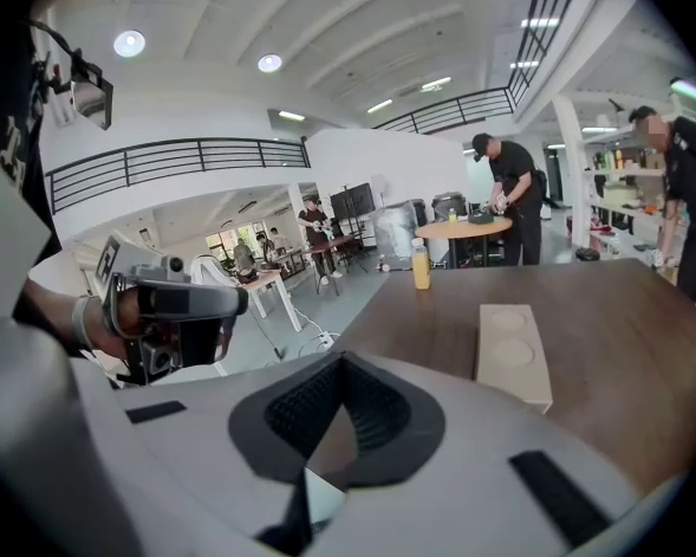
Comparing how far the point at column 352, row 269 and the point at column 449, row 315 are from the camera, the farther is the point at column 352, row 269.
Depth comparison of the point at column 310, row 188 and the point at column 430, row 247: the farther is the point at column 310, row 188.
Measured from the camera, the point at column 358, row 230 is 13.4 ft away.
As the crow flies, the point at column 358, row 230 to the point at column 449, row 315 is 12.5 ft.
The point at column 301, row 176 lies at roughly 14.4 ft from the camera.
